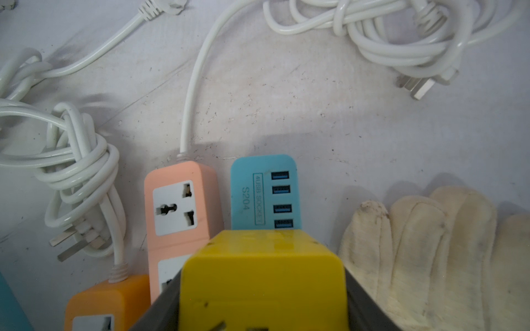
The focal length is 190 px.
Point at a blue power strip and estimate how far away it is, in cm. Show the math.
Location: (264, 177)
Edge pixels: (231, 193), (298, 191)
Span in pixels = √((298 − 231)² + (193 − 191)²) = 67 px
Actual span ≈ 4.9 cm
Distance from the camera = focal length × actual span / span in pixels = 190 × 4.9 / 67 = 13.9 cm
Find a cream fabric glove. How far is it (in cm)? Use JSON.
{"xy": [431, 286], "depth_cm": 12.4}
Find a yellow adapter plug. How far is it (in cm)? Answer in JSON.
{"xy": [109, 307], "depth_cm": 13.4}
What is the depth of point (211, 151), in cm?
17.6
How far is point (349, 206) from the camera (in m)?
0.150
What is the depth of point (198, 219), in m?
0.137
